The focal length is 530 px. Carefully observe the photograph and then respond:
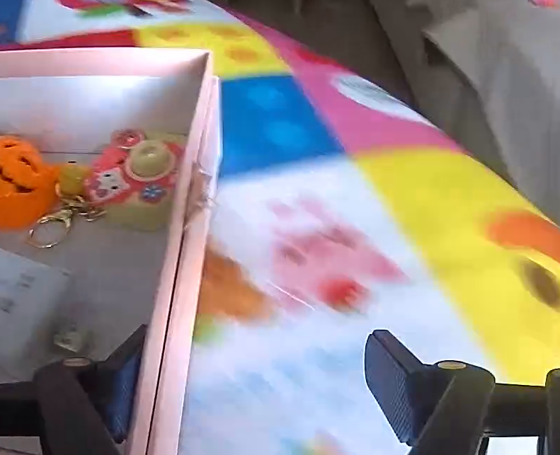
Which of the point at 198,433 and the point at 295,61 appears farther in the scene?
the point at 295,61

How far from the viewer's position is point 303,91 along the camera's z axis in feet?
1.09

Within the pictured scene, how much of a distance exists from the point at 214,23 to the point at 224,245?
0.24 m

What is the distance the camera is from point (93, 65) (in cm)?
23.9

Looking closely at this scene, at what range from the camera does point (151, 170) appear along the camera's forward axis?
9.03 inches

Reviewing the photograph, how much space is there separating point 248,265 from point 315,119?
4.73 inches

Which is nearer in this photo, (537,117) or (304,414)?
(304,414)

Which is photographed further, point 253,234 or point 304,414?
point 253,234

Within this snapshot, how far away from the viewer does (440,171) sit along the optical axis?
0.28m

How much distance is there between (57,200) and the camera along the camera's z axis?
236 millimetres

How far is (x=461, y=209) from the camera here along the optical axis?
0.26m

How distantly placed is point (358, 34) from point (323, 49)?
0.544 ft

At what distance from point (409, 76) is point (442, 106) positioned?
0.863ft

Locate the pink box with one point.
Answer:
[187, 245]

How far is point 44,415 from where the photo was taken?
74 millimetres

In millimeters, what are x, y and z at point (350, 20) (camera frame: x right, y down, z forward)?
(227, -658, 1586)

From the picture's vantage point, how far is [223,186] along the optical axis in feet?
0.87

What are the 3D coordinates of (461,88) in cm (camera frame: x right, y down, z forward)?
(33.1, -24.9, 89.5)
